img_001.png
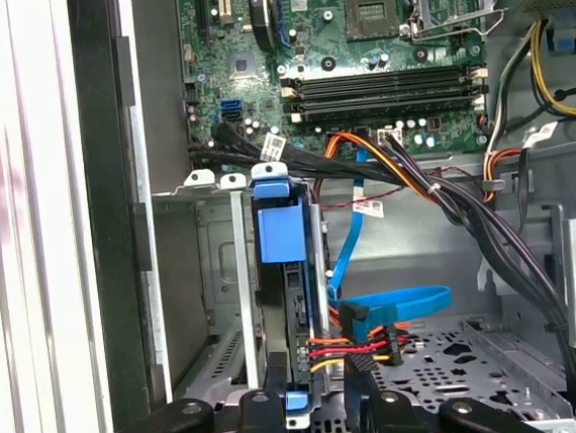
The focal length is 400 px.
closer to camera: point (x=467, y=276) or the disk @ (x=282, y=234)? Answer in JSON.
{"value": "disk @ (x=282, y=234)"}

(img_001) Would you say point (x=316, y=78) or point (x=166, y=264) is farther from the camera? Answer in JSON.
{"value": "point (x=316, y=78)"}

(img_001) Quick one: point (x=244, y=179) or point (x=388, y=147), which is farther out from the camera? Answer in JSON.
{"value": "point (x=388, y=147)"}

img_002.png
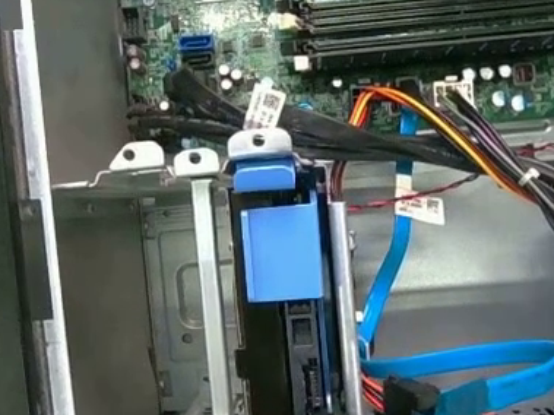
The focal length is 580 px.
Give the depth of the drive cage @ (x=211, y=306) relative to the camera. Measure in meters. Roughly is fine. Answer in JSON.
{"value_m": 0.16}

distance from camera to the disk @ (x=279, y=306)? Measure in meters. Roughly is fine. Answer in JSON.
{"value_m": 0.16}

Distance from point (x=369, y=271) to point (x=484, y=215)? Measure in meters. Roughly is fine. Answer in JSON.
{"value_m": 0.07}

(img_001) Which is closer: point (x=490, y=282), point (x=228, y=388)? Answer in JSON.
{"value": "point (x=228, y=388)"}

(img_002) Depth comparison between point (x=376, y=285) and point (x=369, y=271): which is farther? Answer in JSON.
{"value": "point (x=369, y=271)"}

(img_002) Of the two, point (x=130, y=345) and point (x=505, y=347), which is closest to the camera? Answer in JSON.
{"value": "point (x=505, y=347)"}

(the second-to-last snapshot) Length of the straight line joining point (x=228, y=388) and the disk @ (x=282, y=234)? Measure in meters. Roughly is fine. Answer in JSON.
{"value_m": 0.10}

